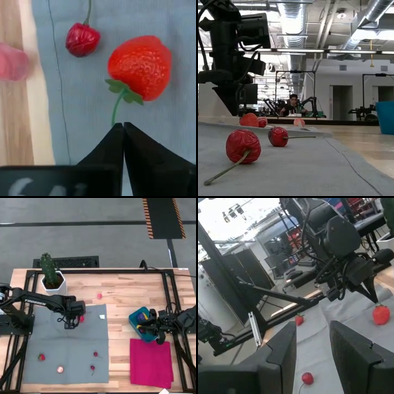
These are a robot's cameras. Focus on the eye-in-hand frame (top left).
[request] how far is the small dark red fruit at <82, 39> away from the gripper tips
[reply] 6.2 cm
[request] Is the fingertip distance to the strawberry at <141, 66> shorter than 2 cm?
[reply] no
